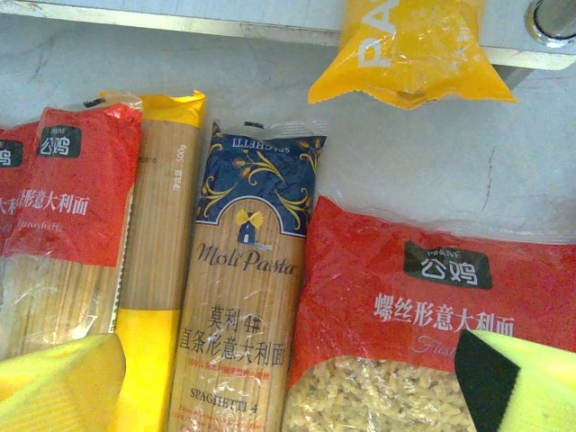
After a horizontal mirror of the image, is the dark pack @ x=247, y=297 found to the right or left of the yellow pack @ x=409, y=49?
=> Right
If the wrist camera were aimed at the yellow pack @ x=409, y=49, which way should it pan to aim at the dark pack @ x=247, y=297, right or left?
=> Left
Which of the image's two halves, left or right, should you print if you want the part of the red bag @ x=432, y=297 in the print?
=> Right
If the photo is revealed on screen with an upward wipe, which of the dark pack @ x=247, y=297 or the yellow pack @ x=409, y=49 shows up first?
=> The dark pack
